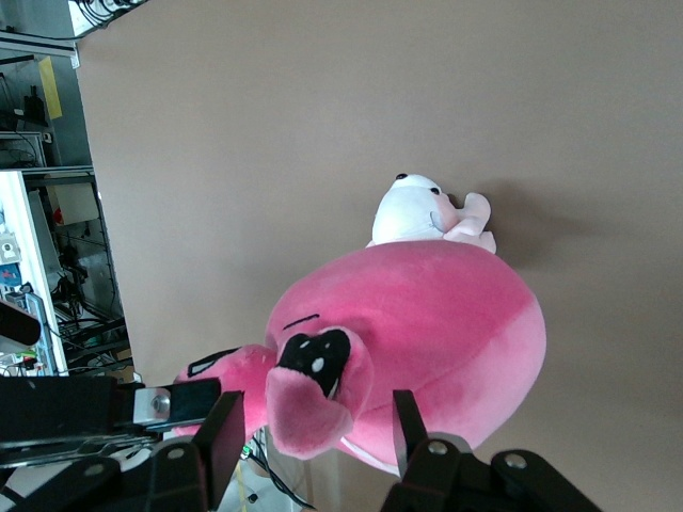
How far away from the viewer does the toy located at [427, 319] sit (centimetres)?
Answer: 21.3
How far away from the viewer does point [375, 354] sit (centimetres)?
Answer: 20.1
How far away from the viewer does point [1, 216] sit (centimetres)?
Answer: 242.3
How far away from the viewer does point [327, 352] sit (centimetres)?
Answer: 17.9
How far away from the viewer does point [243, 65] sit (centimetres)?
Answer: 81.3
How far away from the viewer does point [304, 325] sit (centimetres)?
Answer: 21.4
